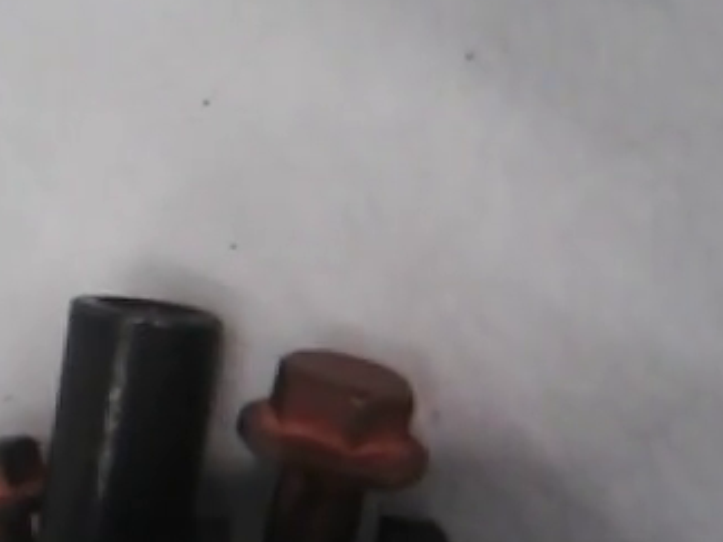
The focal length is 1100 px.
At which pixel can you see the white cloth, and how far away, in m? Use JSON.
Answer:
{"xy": [583, 90], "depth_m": 0.112}

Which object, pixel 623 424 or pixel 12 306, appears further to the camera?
pixel 12 306

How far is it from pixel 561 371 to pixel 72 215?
62 millimetres

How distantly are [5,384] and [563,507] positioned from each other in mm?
71

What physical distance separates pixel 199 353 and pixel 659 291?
4.6cm

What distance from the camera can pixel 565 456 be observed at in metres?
0.112

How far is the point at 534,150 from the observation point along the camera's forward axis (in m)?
0.113

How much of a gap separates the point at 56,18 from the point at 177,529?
66 millimetres

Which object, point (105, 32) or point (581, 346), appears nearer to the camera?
point (581, 346)

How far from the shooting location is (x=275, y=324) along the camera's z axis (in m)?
0.124

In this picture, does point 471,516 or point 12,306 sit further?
point 12,306

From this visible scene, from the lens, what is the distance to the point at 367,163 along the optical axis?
0.120 metres

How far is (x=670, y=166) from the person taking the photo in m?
0.109

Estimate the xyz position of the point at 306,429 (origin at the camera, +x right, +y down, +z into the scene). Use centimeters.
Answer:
(-0.5, 1.5, 10.1)

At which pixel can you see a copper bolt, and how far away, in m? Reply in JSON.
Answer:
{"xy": [326, 427], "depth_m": 0.101}

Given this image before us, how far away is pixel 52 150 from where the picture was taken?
135 millimetres

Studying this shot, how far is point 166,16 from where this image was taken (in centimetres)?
13.0

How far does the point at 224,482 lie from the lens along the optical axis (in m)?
0.122

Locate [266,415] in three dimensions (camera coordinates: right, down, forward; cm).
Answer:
(-0.9, 1.4, 10.4)
